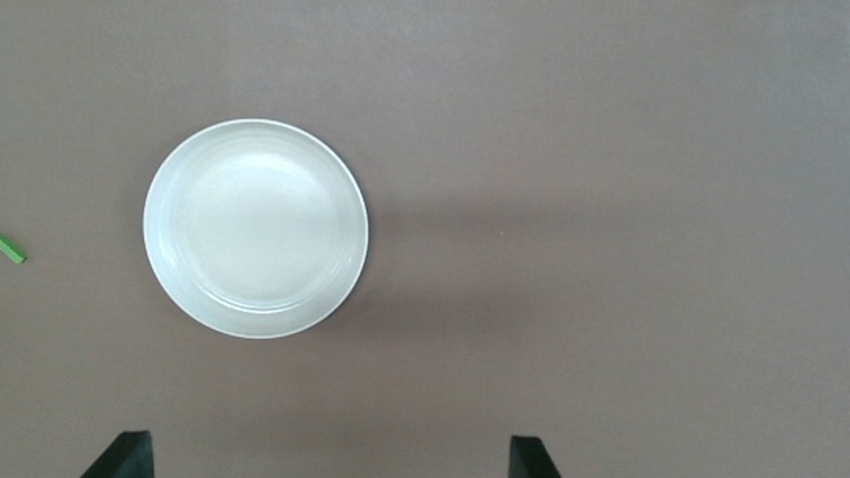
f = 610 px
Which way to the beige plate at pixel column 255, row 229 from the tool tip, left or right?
To reach the beige plate at pixel column 255, row 229, the hand has to go left.
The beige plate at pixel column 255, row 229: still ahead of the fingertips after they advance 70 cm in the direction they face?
no
